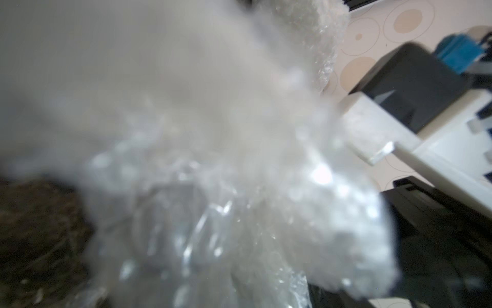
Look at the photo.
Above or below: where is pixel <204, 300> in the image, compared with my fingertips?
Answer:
In the image, pixel <204, 300> is below the fingertips.
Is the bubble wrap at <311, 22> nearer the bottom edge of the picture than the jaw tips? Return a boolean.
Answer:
False.
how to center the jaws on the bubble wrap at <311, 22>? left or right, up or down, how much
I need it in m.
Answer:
Go 0.062 m right and 0.117 m up.
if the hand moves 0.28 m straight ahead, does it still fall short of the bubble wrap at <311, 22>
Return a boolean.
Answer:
false
